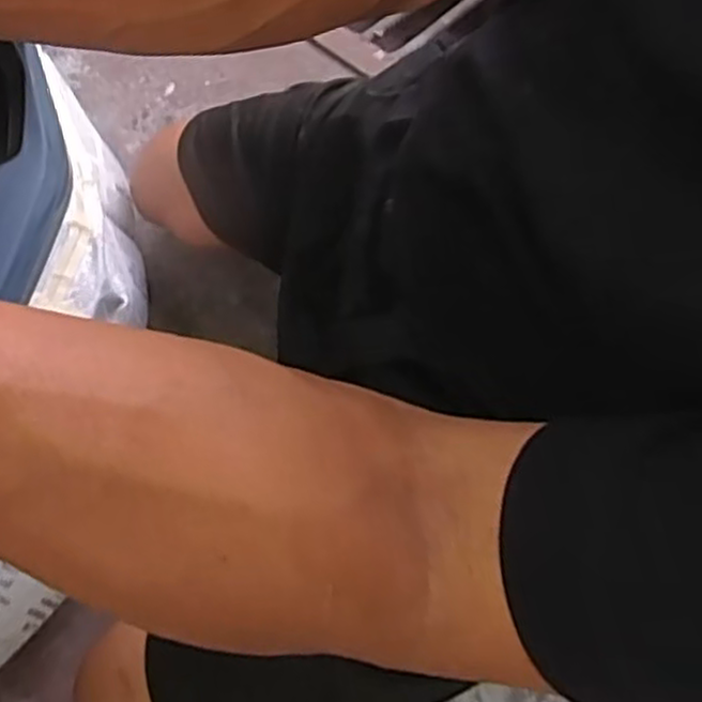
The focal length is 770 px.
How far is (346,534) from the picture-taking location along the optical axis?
7.98 inches

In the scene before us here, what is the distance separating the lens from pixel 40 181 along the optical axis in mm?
582

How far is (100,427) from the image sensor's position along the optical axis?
18.3 cm

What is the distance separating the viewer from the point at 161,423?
0.190 meters

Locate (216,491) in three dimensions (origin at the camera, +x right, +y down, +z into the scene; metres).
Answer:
(-0.035, 0.033, 0.190)

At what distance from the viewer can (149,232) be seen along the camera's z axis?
2.704ft

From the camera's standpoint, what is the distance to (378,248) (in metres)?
0.507

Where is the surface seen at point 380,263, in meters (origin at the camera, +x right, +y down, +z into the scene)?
(0.013, -0.059, 0.500)

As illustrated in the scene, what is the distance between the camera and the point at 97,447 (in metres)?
0.181

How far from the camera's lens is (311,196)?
622 millimetres

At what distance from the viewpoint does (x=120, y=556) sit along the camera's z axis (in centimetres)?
18.5

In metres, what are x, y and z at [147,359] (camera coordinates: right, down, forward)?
(-0.057, 0.001, 0.205)
